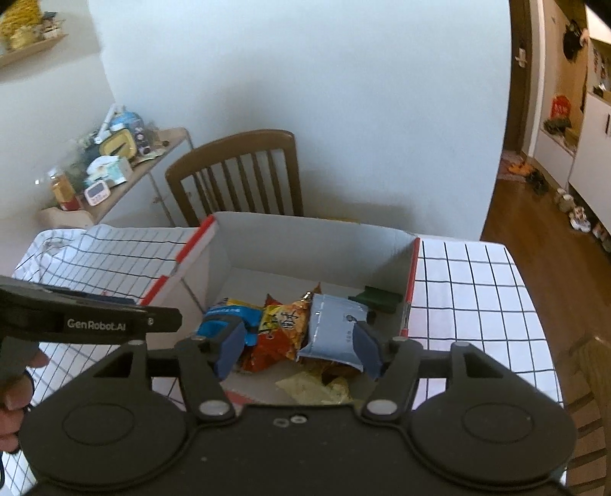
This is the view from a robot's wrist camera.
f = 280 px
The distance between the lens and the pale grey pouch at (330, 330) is 26 centimetres.
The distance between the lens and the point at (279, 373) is 32 centimetres.
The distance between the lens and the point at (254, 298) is 41 centimetres.
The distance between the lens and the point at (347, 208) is 123 centimetres.
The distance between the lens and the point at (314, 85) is 87 centimetres.
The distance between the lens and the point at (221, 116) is 100 centimetres.
